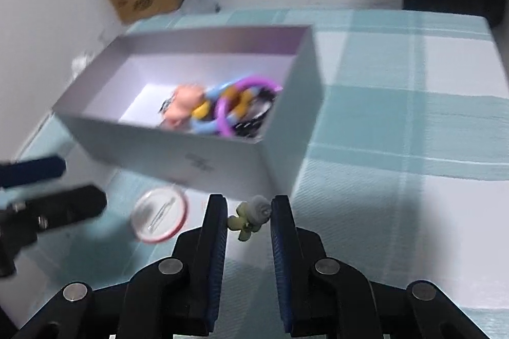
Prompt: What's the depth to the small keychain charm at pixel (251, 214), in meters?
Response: 0.118

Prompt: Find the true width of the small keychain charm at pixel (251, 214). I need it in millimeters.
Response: 13

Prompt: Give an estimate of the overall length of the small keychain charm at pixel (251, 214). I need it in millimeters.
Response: 18

